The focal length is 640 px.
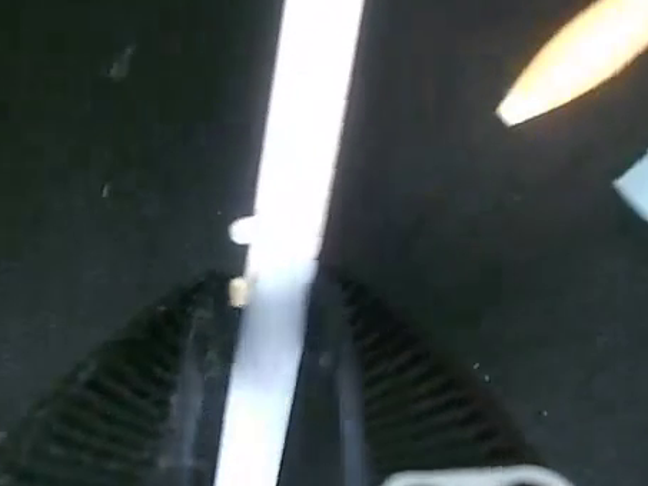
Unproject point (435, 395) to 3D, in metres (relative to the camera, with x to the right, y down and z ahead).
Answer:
(0.017, 0.023, 0.099)

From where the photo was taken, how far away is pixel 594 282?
5.70 inches

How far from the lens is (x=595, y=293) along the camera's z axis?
0.479ft

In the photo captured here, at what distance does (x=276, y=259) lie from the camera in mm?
128

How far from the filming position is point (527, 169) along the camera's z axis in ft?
0.439

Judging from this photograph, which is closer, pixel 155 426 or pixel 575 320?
pixel 155 426

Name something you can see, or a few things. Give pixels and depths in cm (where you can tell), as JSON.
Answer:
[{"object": "white pen", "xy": [318, 59], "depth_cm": 11.7}, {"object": "yellow pen", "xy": [625, 22]}]

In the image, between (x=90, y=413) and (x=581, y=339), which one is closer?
(x=90, y=413)

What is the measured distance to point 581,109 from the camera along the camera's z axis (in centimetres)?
12.9

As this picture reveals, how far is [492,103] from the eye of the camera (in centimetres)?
12.9

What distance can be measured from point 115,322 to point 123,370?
5.6 centimetres

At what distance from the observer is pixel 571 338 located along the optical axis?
0.151m

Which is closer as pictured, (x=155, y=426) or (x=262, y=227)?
(x=155, y=426)

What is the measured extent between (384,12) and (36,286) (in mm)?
100

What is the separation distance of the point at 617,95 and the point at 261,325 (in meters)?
0.084

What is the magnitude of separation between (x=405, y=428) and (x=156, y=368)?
0.040 metres

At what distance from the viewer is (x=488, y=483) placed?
0.081 meters

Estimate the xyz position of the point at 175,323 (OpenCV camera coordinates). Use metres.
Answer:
(-0.026, 0.014, 0.114)
